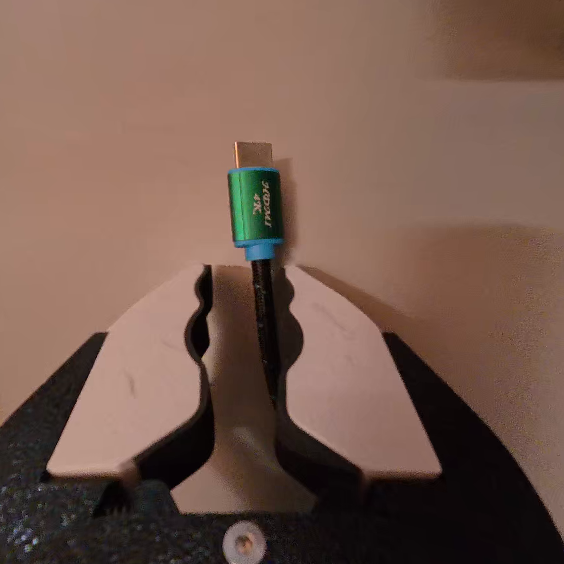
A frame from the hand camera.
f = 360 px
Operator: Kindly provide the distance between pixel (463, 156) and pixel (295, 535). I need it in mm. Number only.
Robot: 139
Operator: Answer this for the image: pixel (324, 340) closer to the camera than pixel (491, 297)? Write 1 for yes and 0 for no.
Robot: 1
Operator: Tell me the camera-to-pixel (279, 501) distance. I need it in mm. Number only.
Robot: 142
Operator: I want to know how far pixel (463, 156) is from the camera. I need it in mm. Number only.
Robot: 142
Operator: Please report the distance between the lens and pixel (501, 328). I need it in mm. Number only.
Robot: 137
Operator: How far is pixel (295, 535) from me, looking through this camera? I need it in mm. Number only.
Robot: 49
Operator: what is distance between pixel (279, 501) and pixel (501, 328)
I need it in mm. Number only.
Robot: 108
